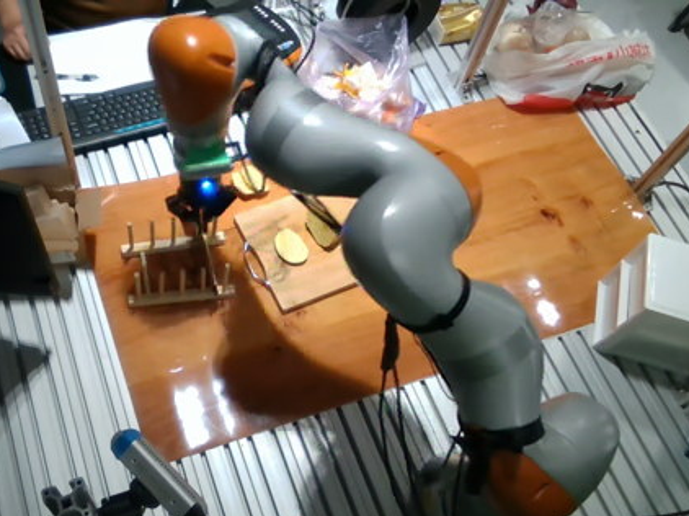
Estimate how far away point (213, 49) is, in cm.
101.4
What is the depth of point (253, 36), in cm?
108.3
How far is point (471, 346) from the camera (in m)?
0.93
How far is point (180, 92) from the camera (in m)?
1.05
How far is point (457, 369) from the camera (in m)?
0.96
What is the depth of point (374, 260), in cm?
88.3
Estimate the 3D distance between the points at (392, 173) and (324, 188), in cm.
10.1
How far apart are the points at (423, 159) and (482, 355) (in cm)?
25.8
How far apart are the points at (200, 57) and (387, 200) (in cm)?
33.4
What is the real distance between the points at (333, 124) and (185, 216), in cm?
44.8
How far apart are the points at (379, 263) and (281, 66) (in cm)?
35.2
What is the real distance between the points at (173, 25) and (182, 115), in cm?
13.1
